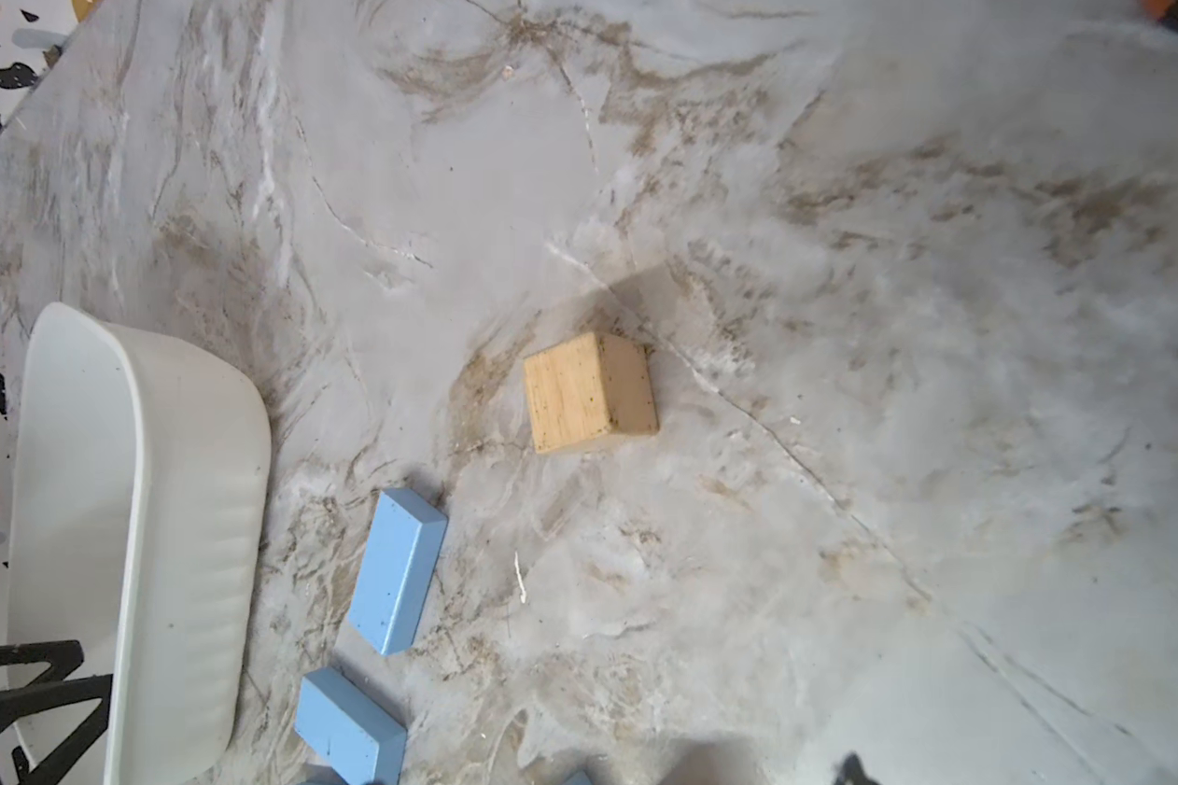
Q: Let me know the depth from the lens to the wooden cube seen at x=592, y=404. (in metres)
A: Maybe 0.187 metres.
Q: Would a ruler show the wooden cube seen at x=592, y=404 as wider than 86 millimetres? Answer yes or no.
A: No.
